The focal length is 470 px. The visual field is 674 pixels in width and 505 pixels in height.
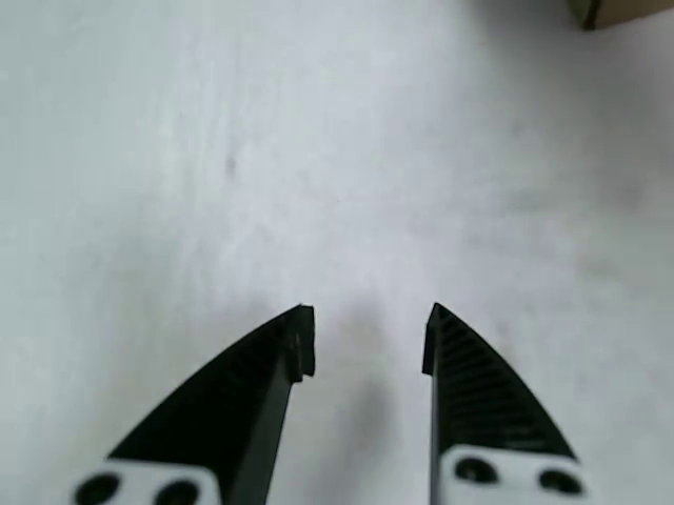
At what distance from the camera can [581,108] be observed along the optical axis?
0.16 metres

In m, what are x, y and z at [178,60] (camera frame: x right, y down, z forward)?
(-0.071, -0.086, 0.215)

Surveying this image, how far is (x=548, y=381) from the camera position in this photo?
13.7 cm

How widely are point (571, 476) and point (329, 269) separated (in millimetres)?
102

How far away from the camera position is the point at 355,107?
7.28 inches

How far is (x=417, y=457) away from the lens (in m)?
0.14

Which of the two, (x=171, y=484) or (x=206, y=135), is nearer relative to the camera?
(x=171, y=484)

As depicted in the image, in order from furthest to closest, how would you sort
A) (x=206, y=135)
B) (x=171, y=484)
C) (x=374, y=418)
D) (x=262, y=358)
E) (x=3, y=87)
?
(x=3, y=87), (x=206, y=135), (x=374, y=418), (x=262, y=358), (x=171, y=484)

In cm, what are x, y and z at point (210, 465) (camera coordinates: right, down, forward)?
(-2.1, 3.5, 7.9)

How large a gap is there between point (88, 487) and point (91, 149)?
172mm

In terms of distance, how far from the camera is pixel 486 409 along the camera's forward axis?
0.09 m

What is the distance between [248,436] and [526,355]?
90 millimetres

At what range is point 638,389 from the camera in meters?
0.13

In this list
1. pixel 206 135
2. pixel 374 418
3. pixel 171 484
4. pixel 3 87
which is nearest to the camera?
pixel 171 484

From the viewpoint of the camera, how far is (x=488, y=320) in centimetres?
14.6

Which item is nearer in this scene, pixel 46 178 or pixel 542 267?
pixel 542 267

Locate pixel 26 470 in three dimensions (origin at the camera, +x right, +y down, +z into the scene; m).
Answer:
(-0.106, 0.075, 0.162)

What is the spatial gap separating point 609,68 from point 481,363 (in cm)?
12.5

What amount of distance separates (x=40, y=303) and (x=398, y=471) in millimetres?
147

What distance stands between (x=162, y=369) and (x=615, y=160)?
0.545 ft

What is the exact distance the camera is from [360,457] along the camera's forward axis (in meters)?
0.14

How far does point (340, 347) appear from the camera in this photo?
6.03 inches

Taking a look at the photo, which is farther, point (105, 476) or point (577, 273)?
point (577, 273)
